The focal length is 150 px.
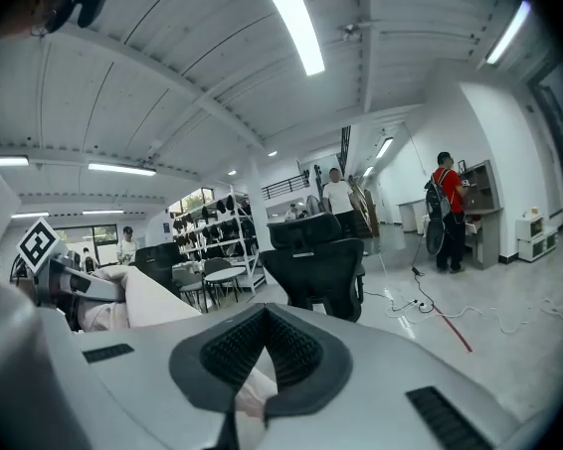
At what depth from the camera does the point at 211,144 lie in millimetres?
2531

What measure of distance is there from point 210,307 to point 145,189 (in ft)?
11.995

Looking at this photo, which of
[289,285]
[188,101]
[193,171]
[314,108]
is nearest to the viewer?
[289,285]

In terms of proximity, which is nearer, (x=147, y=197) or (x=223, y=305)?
(x=223, y=305)

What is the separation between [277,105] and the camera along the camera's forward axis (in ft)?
6.507

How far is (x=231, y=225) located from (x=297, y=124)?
2.274 m

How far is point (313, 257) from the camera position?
702mm

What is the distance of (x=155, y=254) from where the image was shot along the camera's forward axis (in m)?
1.399

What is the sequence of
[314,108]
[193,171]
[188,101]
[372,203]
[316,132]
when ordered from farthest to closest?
[372,203] → [193,171] → [316,132] → [314,108] → [188,101]

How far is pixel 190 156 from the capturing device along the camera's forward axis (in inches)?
104.77

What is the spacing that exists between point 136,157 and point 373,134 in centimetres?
512.9

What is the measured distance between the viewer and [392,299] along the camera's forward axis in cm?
141.8

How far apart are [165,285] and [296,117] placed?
3262 mm

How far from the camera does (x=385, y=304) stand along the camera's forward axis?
1.383 meters

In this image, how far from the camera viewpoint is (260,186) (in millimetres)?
3003

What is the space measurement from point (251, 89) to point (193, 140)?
1.370 meters

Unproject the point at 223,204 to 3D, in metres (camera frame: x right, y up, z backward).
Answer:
(-1.064, 0.389, -2.626)

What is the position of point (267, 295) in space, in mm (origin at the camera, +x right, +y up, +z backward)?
(-228, -1169, -2333)

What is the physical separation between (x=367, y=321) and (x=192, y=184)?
4631 millimetres

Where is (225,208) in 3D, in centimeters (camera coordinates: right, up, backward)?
(-102.3, 31.4, -262.4)

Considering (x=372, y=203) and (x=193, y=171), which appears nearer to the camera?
(x=193, y=171)

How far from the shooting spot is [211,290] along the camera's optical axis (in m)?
2.211

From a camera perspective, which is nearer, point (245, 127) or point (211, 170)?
point (245, 127)
